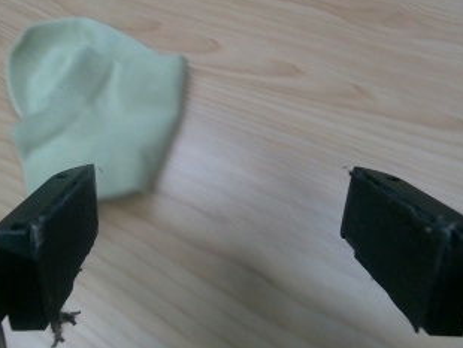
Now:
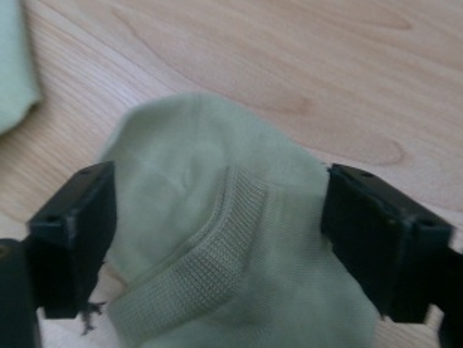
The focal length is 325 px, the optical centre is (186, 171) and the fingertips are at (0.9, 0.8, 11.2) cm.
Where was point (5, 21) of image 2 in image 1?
out of view
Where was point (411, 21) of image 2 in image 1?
out of view
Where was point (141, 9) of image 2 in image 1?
out of view
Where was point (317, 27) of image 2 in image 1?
out of view
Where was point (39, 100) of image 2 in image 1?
out of view
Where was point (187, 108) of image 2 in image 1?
[69, 26]
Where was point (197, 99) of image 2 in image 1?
[76, 20]
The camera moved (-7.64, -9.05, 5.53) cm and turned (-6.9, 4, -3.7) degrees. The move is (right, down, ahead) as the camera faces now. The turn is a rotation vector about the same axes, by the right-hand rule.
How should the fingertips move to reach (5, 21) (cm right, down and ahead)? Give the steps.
Same point in image 1: out of view, so can't triangulate
Depth by eye ≈ 13.5 cm
Right of the camera = (x − centre x) × depth / focal length = (5 − 186) × 13.5 / 325 = -7.5 cm
Down from the camera = (y − centre y) × depth / focal length = (21 − 171) × 13.5 / 325 = -6.2 cm
Offset = (right, down, depth) − fingertips = (-7.5, -6.2, 13.5) − (0.9, 0.8, 11.2) = (-8.4, -7.0, 2.3) cm
Would the fingertips close on that exact spot? no
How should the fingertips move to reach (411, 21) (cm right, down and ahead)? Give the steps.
Same point in image 1: out of view, so can't triangulate
Depth by eye ≈ 14.9 cm
Right of the camera = (x − centre x) × depth / focal length = (411 − 186) × 14.9 / 325 = 10.3 cm
Down from the camera = (y − centre y) × depth / focal length = (21 − 171) × 14.9 / 325 = -6.9 cm
Offset = (right, down, depth) − fingertips = (10.3, -6.9, 14.9) − (0.9, 0.8, 11.2) = (9.4, -7.7, 3.7) cm
Would the fingertips close on that exact spot? no
